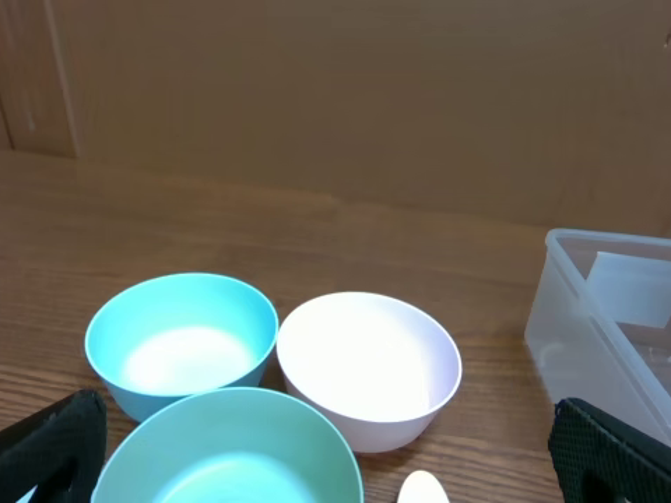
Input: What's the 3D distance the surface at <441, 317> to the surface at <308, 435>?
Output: 20.1 centimeters
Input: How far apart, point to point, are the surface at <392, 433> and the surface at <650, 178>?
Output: 51.3 centimeters
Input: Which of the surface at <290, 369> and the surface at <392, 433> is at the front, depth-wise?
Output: the surface at <392, 433>
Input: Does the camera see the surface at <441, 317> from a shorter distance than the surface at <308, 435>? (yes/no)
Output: no
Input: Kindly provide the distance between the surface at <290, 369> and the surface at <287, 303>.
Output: 11.0 centimeters
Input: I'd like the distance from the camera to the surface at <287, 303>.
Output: 40.0 centimeters
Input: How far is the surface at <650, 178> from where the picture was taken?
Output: 56.2 centimeters
